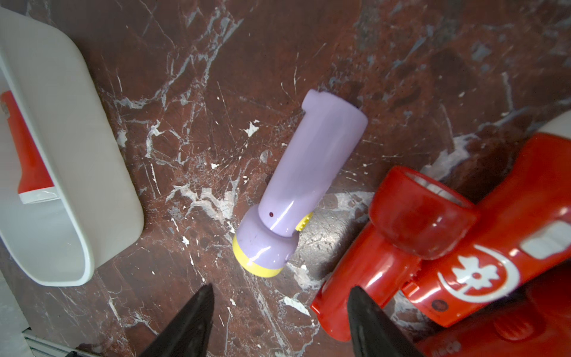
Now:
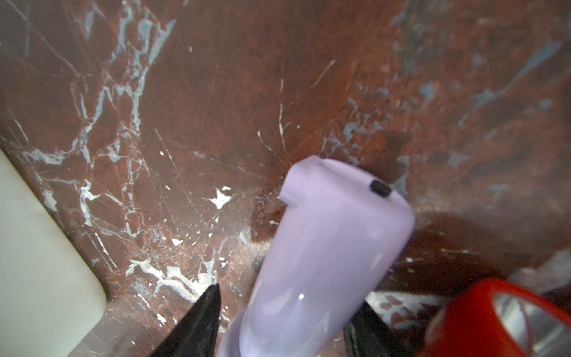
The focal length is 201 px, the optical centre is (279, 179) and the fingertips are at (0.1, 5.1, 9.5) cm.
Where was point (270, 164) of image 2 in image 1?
[286, 103]
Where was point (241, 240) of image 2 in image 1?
[261, 160]
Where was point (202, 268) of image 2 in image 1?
[228, 187]
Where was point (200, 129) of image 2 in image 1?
[246, 82]
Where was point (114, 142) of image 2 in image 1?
[186, 91]
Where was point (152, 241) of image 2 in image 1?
[195, 167]
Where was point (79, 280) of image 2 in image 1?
[130, 199]
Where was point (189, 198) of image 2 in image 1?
[230, 130]
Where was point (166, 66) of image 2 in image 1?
[233, 43]
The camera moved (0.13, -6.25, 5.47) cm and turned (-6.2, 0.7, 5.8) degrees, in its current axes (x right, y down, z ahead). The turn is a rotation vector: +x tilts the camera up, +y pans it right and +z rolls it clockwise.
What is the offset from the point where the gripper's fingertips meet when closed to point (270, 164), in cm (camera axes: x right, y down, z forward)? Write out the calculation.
Same point in image 1: (286, 103)
Lens distortion: small, but non-square pixels can throw off triangulation
Estimated depth ≈ 8.8 cm
Right of the camera = (x - centre x) · depth / focal length = (270 - 279) · 8.8 / 201 = -0.4 cm
Down from the camera = (y - centre y) · depth / focal length = (164 - 179) · 8.8 / 201 = -0.7 cm
From the fingertips = (right, down, depth) - fingertips = (-0.4, -0.7, 8.8) - (0.1, 5.1, 9.5) = (-0.5, -5.8, -0.7) cm
Between the fingers? no
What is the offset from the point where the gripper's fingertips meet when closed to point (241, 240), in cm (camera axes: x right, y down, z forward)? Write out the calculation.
Same point in image 1: (261, 160)
Lens distortion: small
With the camera's turn undone = (261, 160) rotated by (6.2, -0.7, -5.8) degrees = (255, 140)
Shift in y = 140 - 240 = -100 px
Pixels from centre = 140 - 179 = -39 px
Depth = (focal length · move down - pixels from centre · move ahead) / shift = (201 · (-6.25) - (-39) · 5.47) / (-100) = (-1256.25 - (-213.33)) / (-100) = -1042.92 / (-100) = 10.4 cm
Right of the camera ≈ -2.0 cm
Down from the camera ≈ 3.0 cm
From the fingertips = (right, down, depth) - fingertips = (-2.0, 3.0, 10.4) - (0.1, 5.1, 9.5) = (-2.1, -2.1, 0.9) cm
Between the fingers? no
